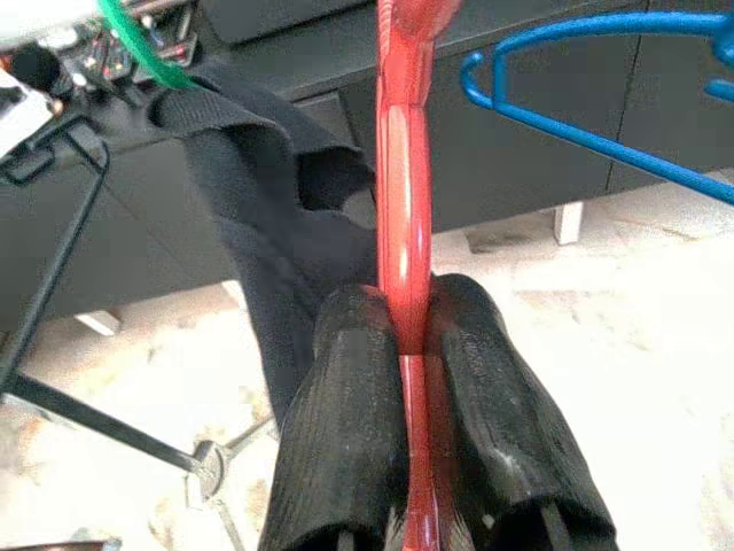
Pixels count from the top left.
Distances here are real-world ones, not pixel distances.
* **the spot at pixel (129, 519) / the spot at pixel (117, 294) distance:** 44.2 cm.
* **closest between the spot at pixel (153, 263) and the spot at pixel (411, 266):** The spot at pixel (411, 266).
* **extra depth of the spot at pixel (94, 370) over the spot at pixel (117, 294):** 24.6 cm.
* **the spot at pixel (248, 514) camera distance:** 86.0 cm.
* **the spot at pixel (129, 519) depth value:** 91.3 cm.
